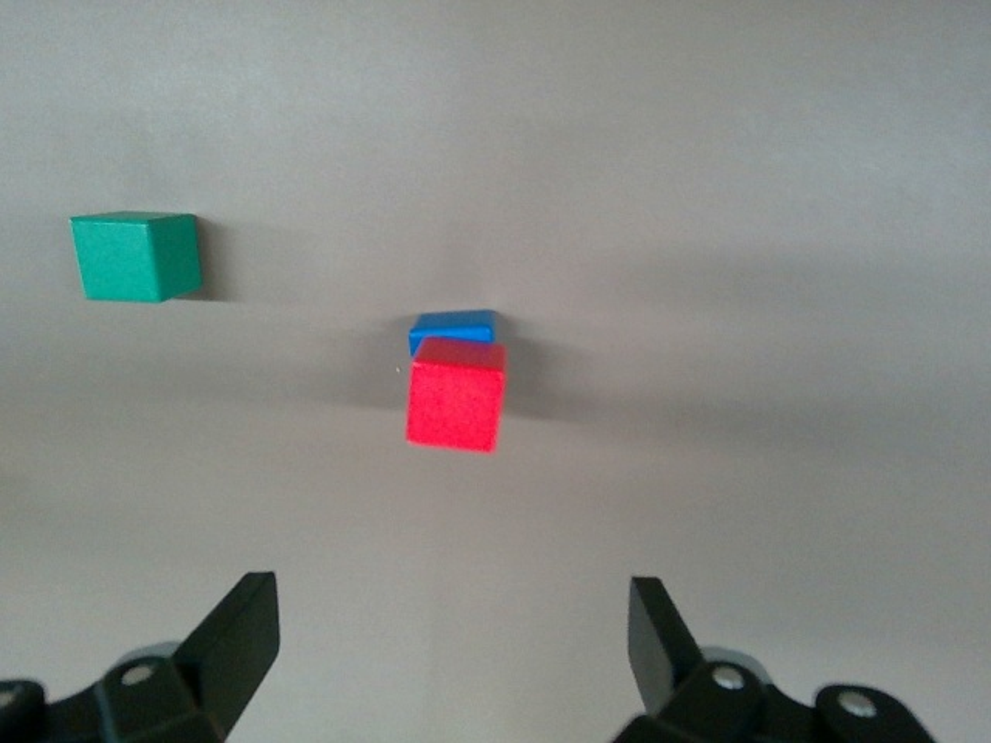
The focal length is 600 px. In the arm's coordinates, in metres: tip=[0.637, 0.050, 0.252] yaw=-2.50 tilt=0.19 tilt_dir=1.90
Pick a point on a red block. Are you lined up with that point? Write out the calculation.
Red block: at (459, 375)
Going straight down, the gripper lands at: (493, 395)
Error right in the picture ≈ -0.018 m
Error up in the picture ≈ 0.011 m
Picture right, in the arm's axes = (cos(yaw), sin(yaw)) = (cos(-2.50), sin(-2.50)) = (-0.801, -0.598)
Picture up, in the arm's axes = (-sin(yaw), cos(yaw)) = (0.598, -0.801)
Move = error right · picture right + error up · picture up = -0.018 · (-0.801, -0.598) + 0.011 · (0.598, -0.801) = (0.021, 0.002) m
Goal = tip + move = (0.637, 0.050) + (0.021, 0.002) = (0.658, 0.052) m
Length of the move = √(0.021² + 0.002²) = 0.021 m
Lined up (within 0.02 m)? 0.021 ≥ 0.02, so no
